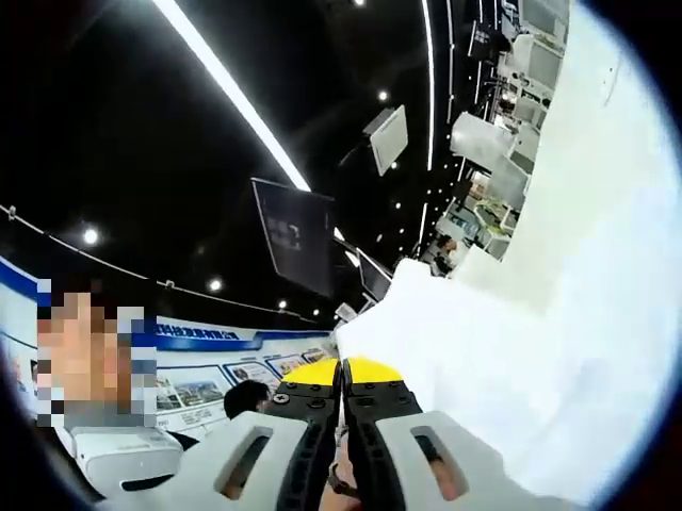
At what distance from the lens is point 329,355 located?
13.672 feet

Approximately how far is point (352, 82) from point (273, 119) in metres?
1.203

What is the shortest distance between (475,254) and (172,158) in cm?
294.0

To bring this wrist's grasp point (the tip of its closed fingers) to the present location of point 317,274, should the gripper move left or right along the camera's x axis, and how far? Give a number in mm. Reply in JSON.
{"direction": "left", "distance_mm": 125}

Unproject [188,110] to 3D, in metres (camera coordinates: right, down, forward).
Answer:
(-1.339, -1.298, 1.289)

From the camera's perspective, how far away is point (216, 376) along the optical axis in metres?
1.665

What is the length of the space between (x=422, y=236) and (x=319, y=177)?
3.609m

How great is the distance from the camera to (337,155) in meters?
2.897

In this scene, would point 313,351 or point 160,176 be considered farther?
point 313,351

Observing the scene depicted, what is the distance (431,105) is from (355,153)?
2324mm

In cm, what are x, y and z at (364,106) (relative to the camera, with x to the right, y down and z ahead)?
(33.4, -214.0, 263.9)

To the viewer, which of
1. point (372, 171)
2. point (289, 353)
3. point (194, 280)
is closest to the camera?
point (194, 280)

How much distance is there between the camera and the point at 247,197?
7.819 feet

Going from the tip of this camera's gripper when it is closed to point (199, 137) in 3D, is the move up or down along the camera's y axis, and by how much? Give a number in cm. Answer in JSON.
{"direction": "up", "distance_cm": 117.4}

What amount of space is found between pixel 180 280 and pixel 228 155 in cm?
156.2

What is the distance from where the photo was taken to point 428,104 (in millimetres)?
3543

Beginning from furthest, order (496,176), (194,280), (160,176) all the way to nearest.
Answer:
(194,280)
(496,176)
(160,176)

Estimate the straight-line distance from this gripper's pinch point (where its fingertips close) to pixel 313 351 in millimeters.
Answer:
4150

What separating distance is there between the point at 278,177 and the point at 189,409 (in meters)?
2.573

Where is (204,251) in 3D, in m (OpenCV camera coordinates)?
(-1.623, -0.078, 2.306)

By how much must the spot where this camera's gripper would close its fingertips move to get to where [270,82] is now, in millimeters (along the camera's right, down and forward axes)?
(-698, -1756, 1465)

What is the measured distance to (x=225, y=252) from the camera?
255.5 cm

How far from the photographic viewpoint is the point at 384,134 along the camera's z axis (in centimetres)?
288.5

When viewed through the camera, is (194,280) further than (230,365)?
Yes

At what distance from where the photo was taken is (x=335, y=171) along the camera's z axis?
305.3cm

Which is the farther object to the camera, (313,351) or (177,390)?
(313,351)

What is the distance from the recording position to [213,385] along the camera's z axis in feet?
4.970
